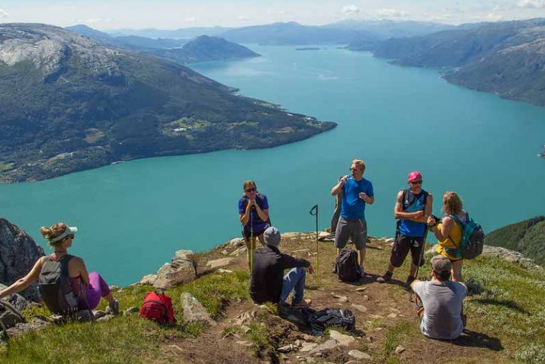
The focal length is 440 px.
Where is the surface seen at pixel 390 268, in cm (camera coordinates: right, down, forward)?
(313, 229, 1158)

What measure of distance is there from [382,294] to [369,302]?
574mm

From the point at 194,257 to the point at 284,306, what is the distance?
9.19 metres

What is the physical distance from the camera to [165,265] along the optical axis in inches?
622

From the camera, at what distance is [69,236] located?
300 inches

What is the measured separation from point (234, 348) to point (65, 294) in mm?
3119

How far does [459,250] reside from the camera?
373 inches

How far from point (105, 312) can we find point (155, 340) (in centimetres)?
203

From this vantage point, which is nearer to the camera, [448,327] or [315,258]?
[448,327]

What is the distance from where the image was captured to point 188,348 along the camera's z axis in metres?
7.35

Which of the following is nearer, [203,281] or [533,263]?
[203,281]

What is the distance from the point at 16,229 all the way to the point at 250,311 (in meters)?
11.3

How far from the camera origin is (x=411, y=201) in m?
10.5

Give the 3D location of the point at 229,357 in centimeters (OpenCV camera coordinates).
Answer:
(-70, 287, 716)

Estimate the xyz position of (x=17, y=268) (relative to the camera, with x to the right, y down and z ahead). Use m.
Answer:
(-8.91, 3.04, 15.25)

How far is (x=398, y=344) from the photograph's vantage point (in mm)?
8143

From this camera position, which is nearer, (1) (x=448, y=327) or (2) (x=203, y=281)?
(1) (x=448, y=327)

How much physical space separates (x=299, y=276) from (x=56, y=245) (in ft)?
15.4

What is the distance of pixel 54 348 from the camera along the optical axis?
21.6 feet

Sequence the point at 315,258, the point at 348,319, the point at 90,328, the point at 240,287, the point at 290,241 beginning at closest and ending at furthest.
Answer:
the point at 90,328 → the point at 348,319 → the point at 240,287 → the point at 315,258 → the point at 290,241

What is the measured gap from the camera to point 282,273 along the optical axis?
29.7 feet

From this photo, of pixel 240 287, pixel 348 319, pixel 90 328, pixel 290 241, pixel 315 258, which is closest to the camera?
pixel 90 328

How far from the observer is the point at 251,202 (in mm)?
11351
